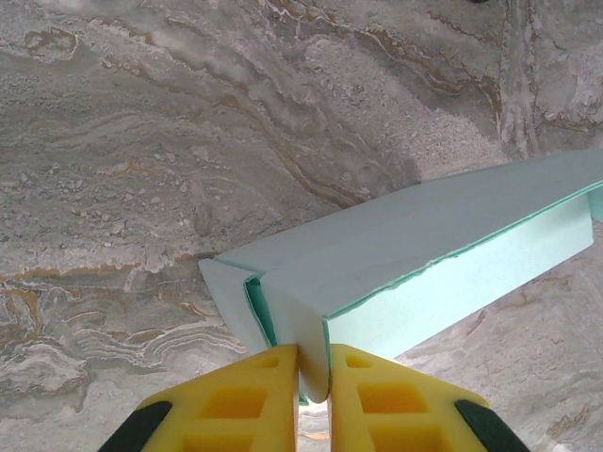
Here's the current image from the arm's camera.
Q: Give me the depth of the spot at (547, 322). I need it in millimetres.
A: Close to 296 mm.
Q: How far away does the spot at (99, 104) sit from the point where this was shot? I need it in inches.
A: Its depth is about 7.2 in.
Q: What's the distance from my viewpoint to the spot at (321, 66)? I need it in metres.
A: Depth: 0.231 m.
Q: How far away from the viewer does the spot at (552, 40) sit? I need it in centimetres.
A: About 31.8 cm from the camera.
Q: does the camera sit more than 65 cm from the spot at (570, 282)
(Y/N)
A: N.
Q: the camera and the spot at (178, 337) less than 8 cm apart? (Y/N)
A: N.
